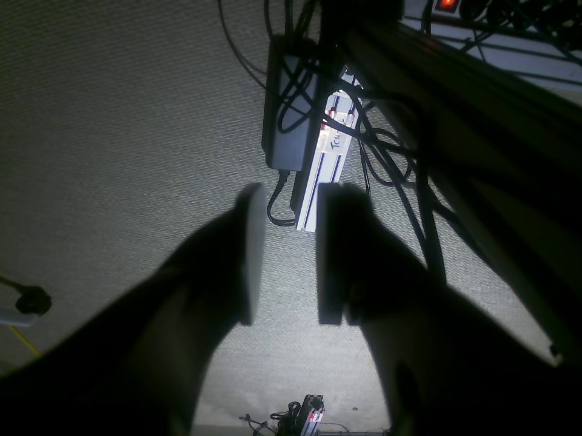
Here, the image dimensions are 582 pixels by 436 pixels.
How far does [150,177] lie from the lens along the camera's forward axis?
48.9 centimetres

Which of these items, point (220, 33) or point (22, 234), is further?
point (22, 234)

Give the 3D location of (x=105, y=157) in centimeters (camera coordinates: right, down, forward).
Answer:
(-25.9, -8.4, 46.8)

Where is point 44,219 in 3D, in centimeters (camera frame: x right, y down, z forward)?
(-38.8, 0.2, 52.8)

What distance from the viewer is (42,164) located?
18.55 inches

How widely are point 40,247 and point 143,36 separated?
402 millimetres

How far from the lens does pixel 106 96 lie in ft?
1.378

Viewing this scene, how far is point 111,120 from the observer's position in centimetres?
43.8

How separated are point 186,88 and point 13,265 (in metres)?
0.462

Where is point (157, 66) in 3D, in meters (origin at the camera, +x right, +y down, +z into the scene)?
(-0.160, -0.182, 0.402)

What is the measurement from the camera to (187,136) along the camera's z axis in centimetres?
45.3

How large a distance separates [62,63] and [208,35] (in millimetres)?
179

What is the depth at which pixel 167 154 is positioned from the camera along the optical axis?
46.9cm

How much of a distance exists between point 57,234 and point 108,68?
0.984 ft

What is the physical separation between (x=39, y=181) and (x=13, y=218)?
3.78 inches

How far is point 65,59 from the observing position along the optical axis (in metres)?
0.395

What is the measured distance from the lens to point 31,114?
0.430 metres

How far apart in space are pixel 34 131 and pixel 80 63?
0.396 feet

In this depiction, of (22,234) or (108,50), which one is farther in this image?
(22,234)

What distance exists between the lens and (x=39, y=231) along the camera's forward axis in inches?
21.34
